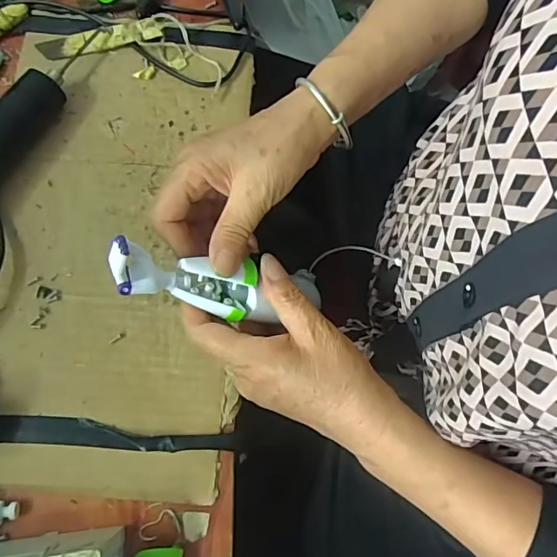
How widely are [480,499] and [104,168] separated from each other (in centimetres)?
33.3

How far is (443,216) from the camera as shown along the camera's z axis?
23.3 centimetres

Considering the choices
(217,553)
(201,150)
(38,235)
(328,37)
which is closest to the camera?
(201,150)

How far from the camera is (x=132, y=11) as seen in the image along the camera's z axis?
412 millimetres

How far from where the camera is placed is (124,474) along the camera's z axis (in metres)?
0.32

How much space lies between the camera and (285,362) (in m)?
0.27

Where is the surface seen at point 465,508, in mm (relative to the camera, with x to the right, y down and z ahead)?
(98, 121, 263)

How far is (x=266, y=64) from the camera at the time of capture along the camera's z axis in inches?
19.52

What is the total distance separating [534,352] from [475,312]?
42mm

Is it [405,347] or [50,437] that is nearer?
[50,437]

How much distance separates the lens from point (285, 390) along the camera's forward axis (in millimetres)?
276

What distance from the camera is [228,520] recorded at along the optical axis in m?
0.32

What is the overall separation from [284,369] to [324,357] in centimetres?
2.4

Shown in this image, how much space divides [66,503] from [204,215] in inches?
8.09

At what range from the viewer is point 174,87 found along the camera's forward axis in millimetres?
391

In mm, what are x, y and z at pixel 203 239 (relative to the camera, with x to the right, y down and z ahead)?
(-49, -25, 318)

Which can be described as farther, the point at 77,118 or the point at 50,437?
the point at 77,118

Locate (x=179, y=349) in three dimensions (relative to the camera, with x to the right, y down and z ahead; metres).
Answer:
(-0.069, 0.049, 0.345)

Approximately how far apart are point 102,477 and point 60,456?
30mm

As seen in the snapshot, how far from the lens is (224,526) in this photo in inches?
12.71

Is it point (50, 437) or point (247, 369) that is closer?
point (247, 369)

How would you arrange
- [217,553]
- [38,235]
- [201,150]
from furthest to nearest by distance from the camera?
[38,235]
[217,553]
[201,150]

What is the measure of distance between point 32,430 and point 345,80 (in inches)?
11.74
